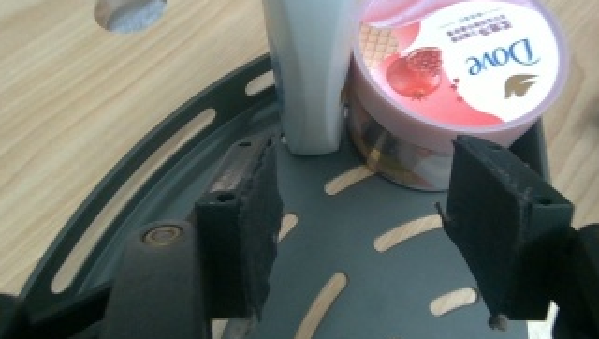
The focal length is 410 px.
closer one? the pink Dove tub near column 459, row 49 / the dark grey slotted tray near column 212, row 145 pink Dove tub
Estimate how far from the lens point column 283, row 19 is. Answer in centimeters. 12.7
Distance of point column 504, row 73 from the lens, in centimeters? 16.6
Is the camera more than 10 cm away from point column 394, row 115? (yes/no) Yes.
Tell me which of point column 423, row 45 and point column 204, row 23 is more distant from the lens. point column 204, row 23
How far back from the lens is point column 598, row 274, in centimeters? 5.8
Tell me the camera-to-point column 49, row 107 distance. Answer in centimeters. 25.8
